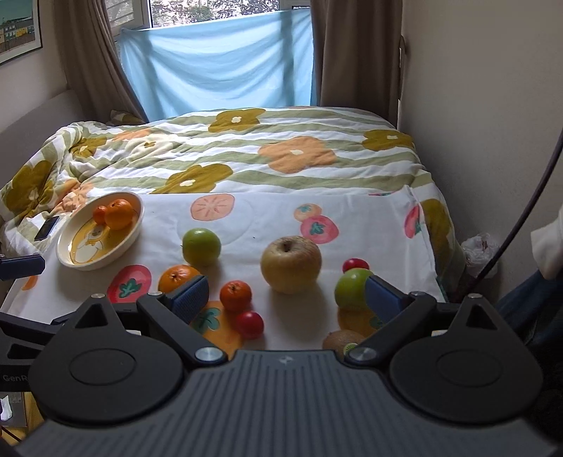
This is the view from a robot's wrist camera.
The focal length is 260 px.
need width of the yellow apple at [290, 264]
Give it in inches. 2.8 inches
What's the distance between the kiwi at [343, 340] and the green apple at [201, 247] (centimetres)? 21.1 centimetres
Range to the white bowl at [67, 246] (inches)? 14.3 inches
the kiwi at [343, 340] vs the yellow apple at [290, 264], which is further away the yellow apple
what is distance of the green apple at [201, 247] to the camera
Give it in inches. 13.0 inches
